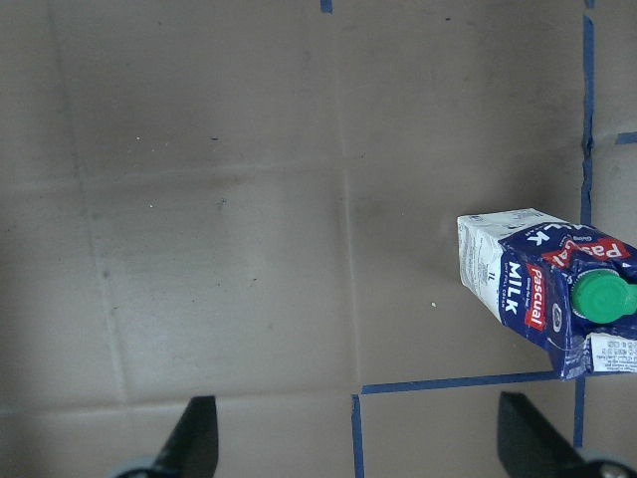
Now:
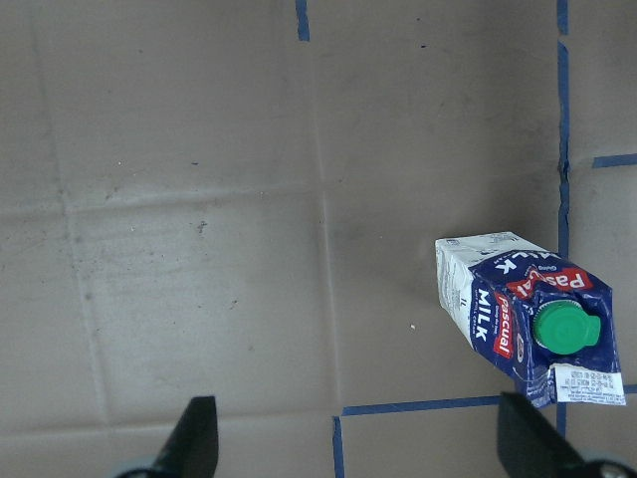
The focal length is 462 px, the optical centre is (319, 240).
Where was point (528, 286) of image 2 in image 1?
[564, 256]
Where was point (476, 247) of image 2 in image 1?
[501, 223]
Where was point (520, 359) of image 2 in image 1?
[556, 329]
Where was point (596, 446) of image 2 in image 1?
[613, 424]
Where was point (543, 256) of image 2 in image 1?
[577, 227]
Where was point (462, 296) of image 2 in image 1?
[490, 270]
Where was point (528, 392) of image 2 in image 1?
[566, 361]
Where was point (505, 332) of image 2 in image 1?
[537, 304]
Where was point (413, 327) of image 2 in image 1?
[434, 304]
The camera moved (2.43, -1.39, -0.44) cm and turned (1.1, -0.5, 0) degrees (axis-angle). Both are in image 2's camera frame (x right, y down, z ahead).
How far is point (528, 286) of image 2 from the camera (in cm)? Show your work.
Match in image 1: (564, 256)
Lens distortion: small
Without the rotation = (564, 256) rotated by (-1.1, 0.5, 0) degrees = (569, 265)
Shift in x = 569 - 528 = 41 px
Pixels from centre = 569 - 319 = 250 px
Depth = (focal length * move right - pixels from centre * move ahead) / shift = (462 * 2.43 - 250 * (-0.44)) / 41 = (1122.66 - (-110)) / 41 = 1232.66 / 41 = 30.1 cm
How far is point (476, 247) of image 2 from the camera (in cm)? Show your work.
Match in image 1: (501, 223)
Lens distortion: small
Without the rotation = (501, 223) rotated by (-1.1, 0.5, 0) degrees = (506, 232)
Shift in x = 506 - 476 = 30 px
Pixels from centre = 506 - 319 = 187 px
Depth = (focal length * move right - pixels from centre * move ahead) / shift = (462 * 2.43 - 187 * (-0.44)) / 30 = (1122.66 - (-82.28)) / 30 = 1204.94 / 30 = 40.2 cm
